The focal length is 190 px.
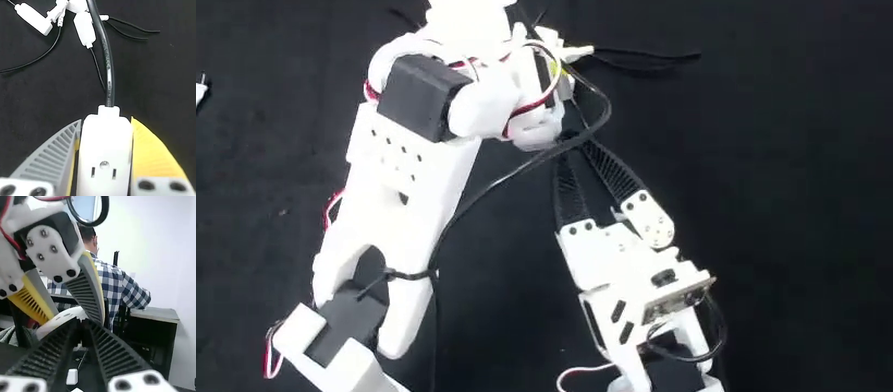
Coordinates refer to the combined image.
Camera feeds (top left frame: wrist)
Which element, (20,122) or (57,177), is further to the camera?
(20,122)

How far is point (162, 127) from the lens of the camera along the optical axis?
39.0cm

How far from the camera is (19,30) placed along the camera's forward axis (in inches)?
11.75

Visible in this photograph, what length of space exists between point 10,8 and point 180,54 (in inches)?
13.93

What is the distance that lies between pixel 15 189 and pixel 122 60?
0.322m

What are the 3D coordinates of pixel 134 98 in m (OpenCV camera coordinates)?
(0.073, 0.001, 0.369)

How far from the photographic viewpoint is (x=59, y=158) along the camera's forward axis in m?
0.091

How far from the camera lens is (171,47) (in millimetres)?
414

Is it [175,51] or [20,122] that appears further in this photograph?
[175,51]

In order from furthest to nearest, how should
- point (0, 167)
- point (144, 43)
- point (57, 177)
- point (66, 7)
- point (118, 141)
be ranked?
point (144, 43), point (66, 7), point (0, 167), point (118, 141), point (57, 177)

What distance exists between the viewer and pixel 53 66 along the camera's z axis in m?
0.314

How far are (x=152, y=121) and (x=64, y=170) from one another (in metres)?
0.324

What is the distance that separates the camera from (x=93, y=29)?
1.064 feet

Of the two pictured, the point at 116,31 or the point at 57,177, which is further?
the point at 116,31

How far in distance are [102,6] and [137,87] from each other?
171 mm

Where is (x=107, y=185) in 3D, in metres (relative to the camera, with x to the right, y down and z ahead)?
(0.006, 0.053, 0.113)

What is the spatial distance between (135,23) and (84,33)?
0.408 ft

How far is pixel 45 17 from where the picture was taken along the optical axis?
1.035 feet

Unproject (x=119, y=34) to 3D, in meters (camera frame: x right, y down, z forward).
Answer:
(0.041, -0.125, 0.365)

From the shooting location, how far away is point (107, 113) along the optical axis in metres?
0.121

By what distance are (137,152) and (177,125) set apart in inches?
13.54

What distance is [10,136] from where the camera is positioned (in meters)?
0.286

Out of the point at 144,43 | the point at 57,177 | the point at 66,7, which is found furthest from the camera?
the point at 144,43
